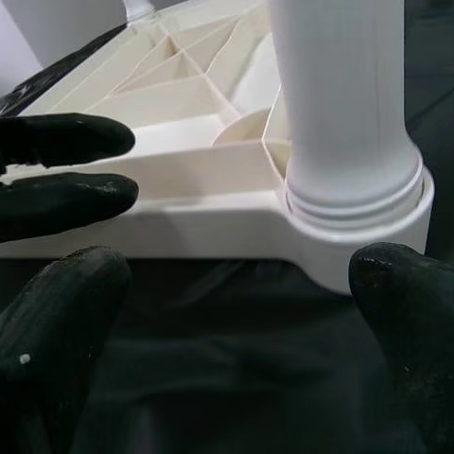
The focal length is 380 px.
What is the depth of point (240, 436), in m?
0.126
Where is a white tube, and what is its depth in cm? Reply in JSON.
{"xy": [356, 165], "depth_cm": 12.1}
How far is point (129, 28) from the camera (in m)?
0.469
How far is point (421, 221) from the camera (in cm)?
12.8
